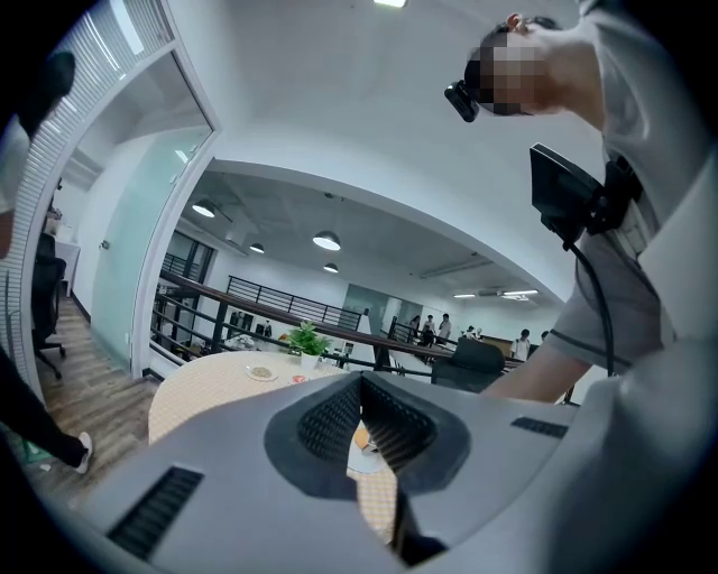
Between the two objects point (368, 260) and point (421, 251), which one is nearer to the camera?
point (421, 251)

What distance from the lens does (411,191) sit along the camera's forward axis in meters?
1.408

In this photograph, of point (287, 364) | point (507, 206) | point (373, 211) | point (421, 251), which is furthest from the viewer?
point (421, 251)

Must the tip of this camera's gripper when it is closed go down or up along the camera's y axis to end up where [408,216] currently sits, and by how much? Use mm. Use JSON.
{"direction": "up", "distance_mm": 722}

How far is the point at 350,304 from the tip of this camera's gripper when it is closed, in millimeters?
6817

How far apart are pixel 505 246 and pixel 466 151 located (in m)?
1.384

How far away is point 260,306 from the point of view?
1221mm

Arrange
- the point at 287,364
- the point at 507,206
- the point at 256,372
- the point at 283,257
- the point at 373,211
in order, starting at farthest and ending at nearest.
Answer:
the point at 283,257
the point at 373,211
the point at 507,206
the point at 287,364
the point at 256,372

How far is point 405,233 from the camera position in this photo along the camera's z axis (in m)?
4.452

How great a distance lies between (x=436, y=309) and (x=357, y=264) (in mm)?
3999

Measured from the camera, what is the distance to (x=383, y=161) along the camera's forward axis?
1410mm

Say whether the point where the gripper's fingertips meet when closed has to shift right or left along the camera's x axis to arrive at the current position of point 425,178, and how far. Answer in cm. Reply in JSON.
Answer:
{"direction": "right", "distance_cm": 66.1}

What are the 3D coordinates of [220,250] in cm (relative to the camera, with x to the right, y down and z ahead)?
(-543.9, -142.3, 545.4)

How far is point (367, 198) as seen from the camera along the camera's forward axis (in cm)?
141.5

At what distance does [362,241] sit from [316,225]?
5.206 feet

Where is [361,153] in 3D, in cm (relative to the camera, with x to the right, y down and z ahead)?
(2.3, -129.8, 138.5)

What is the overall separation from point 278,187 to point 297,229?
208.1cm

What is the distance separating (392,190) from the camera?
1370 mm

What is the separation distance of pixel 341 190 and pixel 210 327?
6683 mm

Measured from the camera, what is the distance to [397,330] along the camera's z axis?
6672 millimetres

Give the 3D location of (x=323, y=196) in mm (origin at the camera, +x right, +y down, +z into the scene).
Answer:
(-860, -2171, 3737)

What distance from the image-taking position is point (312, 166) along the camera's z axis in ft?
4.164

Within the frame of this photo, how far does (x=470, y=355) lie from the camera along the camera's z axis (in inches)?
32.55

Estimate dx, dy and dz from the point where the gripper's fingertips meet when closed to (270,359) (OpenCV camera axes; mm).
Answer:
(-520, 368, 760)

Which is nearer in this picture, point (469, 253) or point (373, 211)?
point (373, 211)

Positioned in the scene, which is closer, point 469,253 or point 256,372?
point 256,372

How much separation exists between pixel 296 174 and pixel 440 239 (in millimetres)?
4008
